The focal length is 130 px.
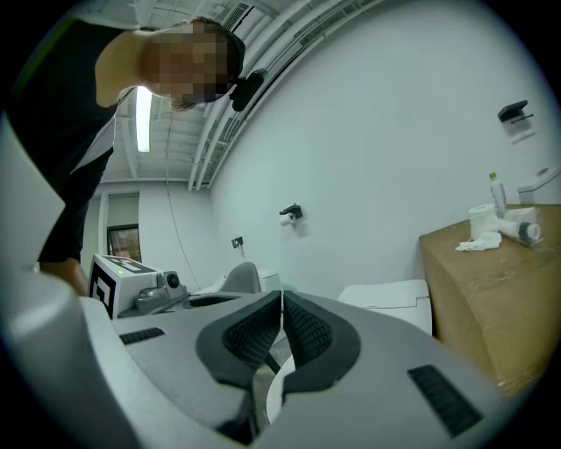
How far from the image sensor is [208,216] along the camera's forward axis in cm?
266.2

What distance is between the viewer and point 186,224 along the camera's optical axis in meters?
2.324

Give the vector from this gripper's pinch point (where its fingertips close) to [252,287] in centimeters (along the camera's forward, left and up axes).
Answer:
(47.7, 13.1, -24.6)

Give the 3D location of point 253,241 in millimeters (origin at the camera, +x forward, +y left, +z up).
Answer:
(1633, 356, -218)

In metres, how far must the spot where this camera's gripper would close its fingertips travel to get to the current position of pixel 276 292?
0.006

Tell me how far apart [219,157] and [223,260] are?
2.056 m

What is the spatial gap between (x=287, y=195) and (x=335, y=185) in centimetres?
44.4

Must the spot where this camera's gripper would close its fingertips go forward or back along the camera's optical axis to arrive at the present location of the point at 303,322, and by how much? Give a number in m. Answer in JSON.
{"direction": "back", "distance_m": 0.034}

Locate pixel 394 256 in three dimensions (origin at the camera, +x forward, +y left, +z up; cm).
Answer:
(61.7, -64.9, -18.7)

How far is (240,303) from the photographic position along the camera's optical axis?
0.253 ft

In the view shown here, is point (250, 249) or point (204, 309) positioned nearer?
point (204, 309)

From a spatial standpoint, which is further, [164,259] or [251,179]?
[164,259]

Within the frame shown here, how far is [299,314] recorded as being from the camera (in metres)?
0.078

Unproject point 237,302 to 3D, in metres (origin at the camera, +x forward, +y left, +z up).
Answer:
(0.077, 0.029, -0.052)

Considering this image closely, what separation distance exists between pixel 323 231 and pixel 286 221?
0.301 meters

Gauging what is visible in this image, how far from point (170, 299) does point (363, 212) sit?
901 mm

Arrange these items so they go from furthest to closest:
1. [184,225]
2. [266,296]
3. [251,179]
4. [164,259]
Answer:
[184,225], [164,259], [251,179], [266,296]

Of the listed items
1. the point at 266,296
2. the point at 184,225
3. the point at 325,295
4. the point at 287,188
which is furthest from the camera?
the point at 184,225

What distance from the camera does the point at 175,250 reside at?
206.3cm

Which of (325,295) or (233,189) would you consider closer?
(325,295)

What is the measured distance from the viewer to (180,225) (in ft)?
7.352

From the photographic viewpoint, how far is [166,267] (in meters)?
1.859

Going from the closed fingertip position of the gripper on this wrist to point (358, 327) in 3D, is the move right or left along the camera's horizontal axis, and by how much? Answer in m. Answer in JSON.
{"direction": "right", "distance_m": 0.045}

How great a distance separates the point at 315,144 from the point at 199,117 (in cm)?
186.5

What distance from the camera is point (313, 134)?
3.004 feet

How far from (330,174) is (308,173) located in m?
0.182

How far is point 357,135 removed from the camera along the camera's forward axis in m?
0.692
